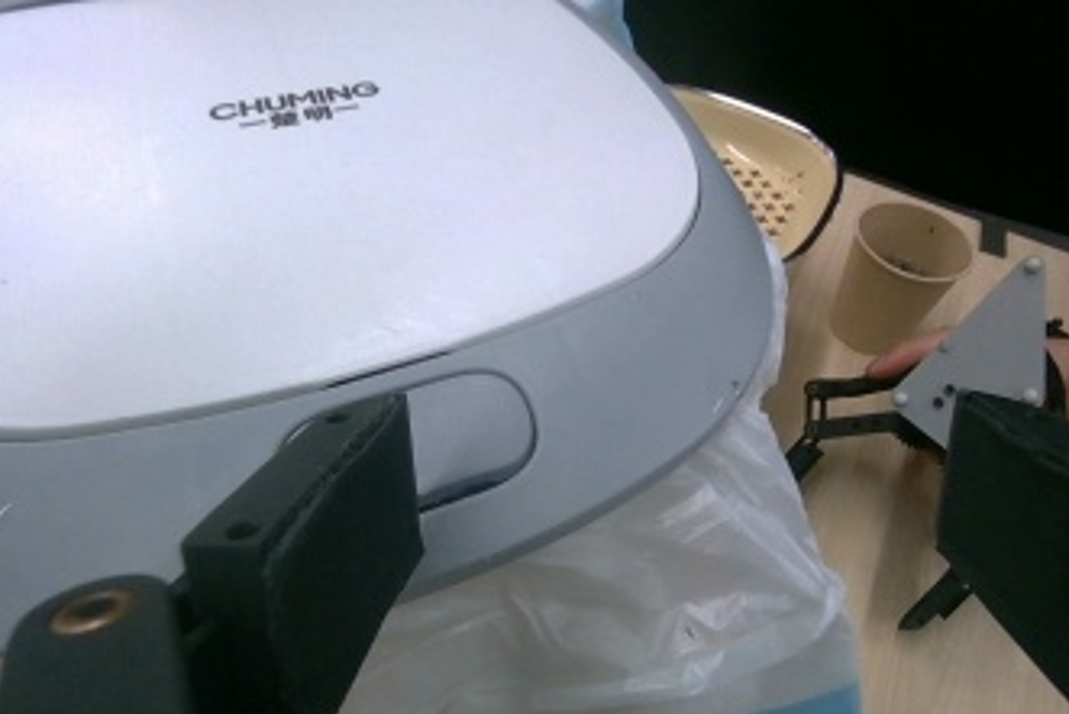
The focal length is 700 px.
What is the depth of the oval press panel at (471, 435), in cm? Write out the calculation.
Real size ≈ 2.1 cm
Endpoints: (465, 375), (478, 490)
Size in the image = √((478 - 465)² + (490 - 375)²) = 116 px
Depth = focal length × real size / size in the image = 700 × 2.1 / 116 = 12.7 cm
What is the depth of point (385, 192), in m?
0.154
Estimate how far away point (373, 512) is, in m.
0.082
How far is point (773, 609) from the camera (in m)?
0.143
